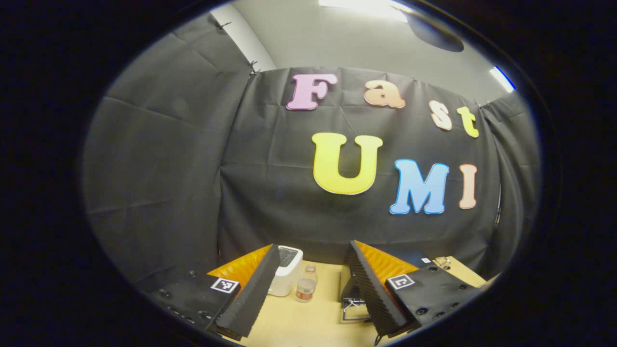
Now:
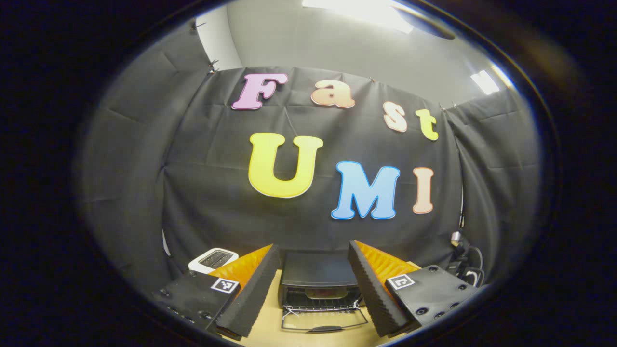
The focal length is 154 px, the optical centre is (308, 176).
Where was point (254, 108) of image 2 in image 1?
[310, 108]
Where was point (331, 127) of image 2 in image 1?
[387, 127]
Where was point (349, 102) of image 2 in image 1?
[400, 102]
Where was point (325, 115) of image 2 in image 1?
[379, 115]
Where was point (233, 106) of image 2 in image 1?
[288, 106]
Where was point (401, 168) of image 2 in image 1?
[450, 165]
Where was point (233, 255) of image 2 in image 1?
[298, 252]
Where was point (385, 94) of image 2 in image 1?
[428, 93]
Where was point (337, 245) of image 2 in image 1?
[392, 239]
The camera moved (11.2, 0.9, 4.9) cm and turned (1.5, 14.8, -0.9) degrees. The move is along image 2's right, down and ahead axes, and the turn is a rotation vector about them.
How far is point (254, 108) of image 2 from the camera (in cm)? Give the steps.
In image 1: (310, 108)
Lens distortion: too large to triangulate
Depth by eye ≈ 73.5 cm
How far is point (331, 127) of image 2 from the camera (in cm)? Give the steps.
In image 1: (387, 127)
Lens distortion: too large to triangulate
Depth by eye ≈ 75.1 cm
